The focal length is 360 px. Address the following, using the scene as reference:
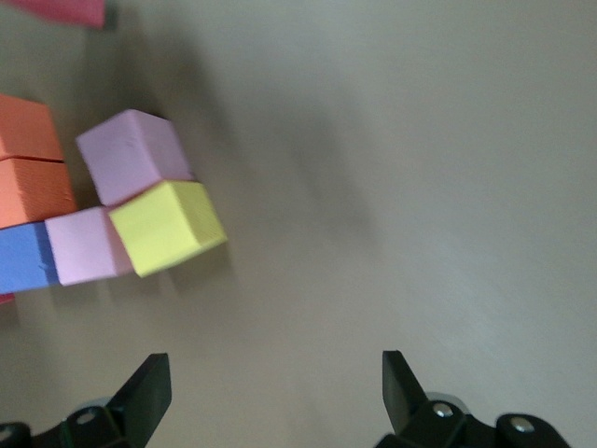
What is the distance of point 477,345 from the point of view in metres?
0.311

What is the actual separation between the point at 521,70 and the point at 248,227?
0.872ft

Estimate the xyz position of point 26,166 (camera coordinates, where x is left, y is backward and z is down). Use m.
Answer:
(0.259, -0.337, -0.056)

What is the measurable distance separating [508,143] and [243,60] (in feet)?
0.793

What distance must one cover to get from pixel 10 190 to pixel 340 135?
30.3cm

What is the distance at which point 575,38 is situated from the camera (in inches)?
10.93

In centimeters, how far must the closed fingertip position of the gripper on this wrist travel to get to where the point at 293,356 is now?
19.3

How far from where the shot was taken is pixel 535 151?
289 millimetres

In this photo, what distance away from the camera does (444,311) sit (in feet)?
1.030

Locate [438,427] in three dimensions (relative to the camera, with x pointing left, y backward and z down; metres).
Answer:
(-0.037, -0.096, 0.054)

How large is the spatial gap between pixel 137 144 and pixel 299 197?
144mm

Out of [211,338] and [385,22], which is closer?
[385,22]

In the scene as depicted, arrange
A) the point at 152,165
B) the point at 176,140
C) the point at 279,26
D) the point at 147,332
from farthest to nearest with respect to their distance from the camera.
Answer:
the point at 147,332
the point at 176,140
the point at 279,26
the point at 152,165

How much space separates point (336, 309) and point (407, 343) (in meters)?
0.069

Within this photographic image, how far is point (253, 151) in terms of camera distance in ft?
1.107

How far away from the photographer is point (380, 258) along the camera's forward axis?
32.2 cm

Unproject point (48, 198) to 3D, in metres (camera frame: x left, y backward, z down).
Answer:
(0.248, -0.351, -0.027)

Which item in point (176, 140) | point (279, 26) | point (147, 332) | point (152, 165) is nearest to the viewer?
point (152, 165)

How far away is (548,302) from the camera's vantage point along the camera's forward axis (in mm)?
297

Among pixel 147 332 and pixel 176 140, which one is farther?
pixel 147 332

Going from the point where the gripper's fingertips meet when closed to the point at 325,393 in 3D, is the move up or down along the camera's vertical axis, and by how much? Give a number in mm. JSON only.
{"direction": "down", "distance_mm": 100}

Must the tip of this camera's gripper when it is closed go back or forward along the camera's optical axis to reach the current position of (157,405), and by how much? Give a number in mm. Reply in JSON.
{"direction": "back", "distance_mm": 29}

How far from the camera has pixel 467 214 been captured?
0.997 ft

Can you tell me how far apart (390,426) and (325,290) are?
14.0cm

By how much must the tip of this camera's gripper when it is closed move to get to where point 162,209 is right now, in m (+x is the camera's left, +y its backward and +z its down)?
(0.102, -0.130, -0.073)

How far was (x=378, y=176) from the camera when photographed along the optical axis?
1.037 feet
